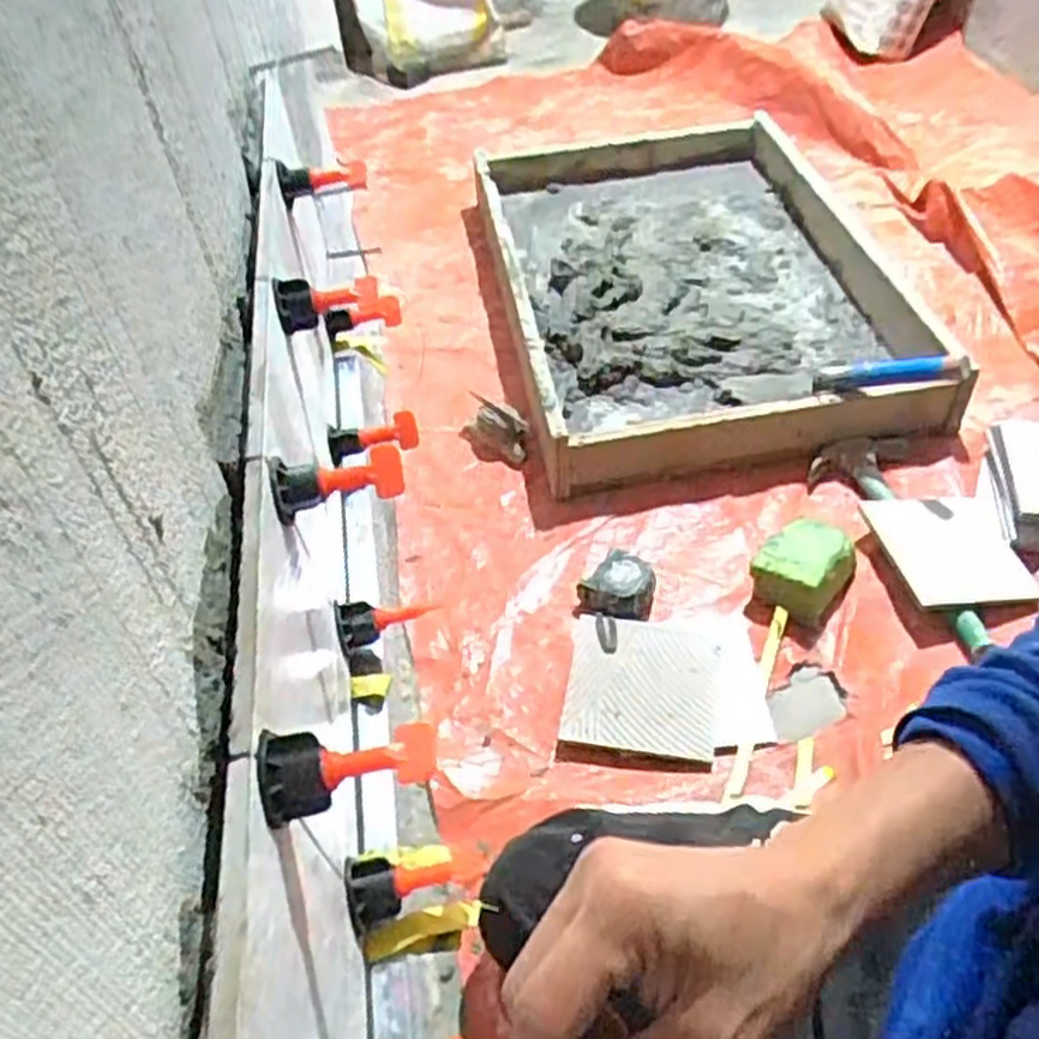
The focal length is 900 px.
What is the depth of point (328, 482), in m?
0.41
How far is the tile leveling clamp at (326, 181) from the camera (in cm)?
63.1
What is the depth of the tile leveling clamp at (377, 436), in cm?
60.8
